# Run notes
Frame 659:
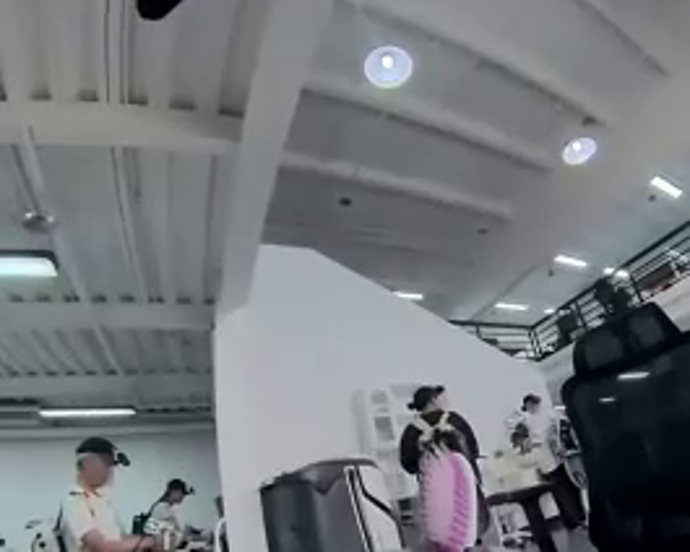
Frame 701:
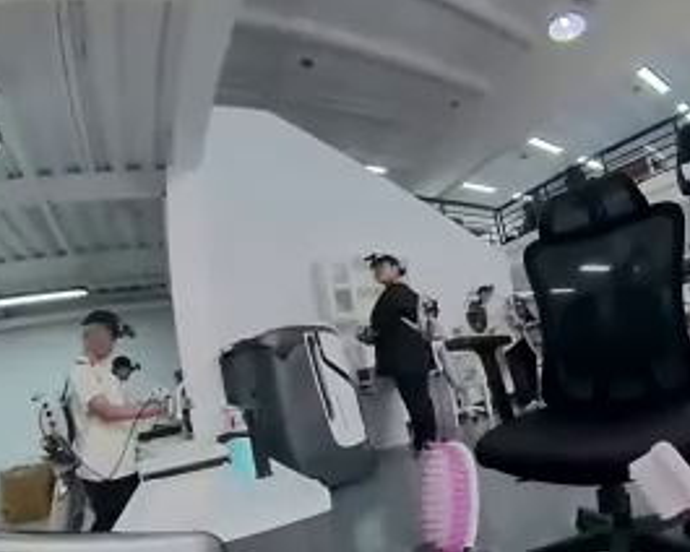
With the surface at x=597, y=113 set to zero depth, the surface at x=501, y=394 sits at -5.34m.
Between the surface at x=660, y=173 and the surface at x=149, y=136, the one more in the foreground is the surface at x=149, y=136.
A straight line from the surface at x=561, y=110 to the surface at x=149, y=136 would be 6.74m long.
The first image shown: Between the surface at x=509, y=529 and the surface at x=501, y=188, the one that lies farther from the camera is the surface at x=501, y=188.
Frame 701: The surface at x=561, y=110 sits 6.51m from the camera.
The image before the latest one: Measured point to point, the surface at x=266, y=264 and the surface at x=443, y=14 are 4.08m apart.
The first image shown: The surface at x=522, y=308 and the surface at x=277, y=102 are 8.40m apart.
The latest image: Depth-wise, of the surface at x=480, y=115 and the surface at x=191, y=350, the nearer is the surface at x=191, y=350.
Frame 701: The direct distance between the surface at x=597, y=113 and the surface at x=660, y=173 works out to 1.96m.
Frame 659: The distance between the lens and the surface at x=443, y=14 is 4.98m.
